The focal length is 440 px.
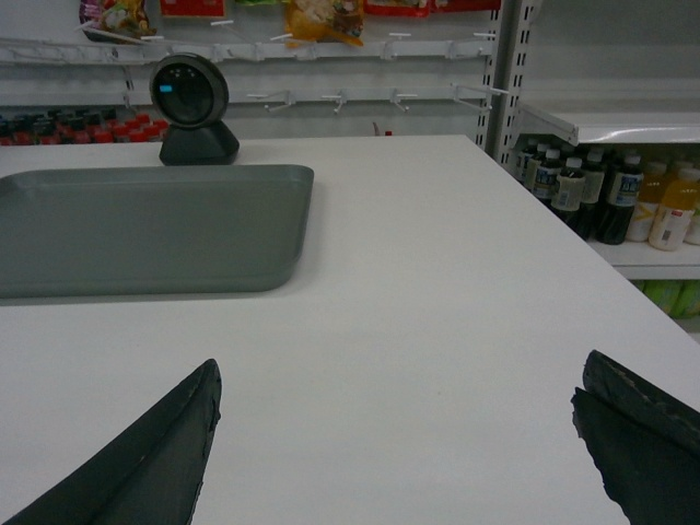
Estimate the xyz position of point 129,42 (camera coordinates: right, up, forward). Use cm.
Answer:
(-53.7, 53.9, 102.9)

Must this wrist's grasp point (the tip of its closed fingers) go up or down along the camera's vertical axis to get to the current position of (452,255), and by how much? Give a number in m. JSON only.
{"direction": "up", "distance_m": 0.034}

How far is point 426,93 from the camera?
1.121m

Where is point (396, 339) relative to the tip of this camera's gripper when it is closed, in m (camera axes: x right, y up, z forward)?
(0.016, -0.021, 0.168)

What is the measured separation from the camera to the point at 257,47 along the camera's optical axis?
1056 millimetres

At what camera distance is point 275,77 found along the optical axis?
110.5cm

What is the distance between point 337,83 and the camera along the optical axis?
111.3cm

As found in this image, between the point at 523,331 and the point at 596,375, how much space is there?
192mm

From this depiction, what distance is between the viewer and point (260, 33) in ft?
3.463

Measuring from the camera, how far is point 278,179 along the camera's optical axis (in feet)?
1.700

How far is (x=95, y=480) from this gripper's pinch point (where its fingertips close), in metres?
0.061

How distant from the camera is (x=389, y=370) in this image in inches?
9.65

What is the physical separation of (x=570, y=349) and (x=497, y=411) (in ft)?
0.246

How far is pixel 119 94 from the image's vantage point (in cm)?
111.9

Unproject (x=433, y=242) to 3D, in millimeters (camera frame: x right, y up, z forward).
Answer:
(69, 24, 390)

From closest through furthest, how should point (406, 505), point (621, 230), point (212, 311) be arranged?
1. point (406, 505)
2. point (212, 311)
3. point (621, 230)

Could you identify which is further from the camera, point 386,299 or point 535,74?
point 535,74

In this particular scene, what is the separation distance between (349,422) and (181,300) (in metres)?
0.164

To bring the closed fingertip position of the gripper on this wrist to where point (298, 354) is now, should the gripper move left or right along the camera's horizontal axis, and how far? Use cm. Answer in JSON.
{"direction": "left", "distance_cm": 4.3}

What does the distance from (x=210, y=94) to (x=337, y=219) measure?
0.857ft

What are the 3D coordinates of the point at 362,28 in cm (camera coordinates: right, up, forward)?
(1.5, 55.6, 100.5)

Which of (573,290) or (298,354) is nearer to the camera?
(298,354)

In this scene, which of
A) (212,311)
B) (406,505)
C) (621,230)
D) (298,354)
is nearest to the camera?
(406,505)

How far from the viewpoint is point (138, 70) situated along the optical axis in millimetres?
1095

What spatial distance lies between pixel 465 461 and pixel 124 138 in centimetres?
99.7

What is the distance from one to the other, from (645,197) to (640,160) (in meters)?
0.089

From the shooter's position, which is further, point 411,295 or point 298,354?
point 411,295
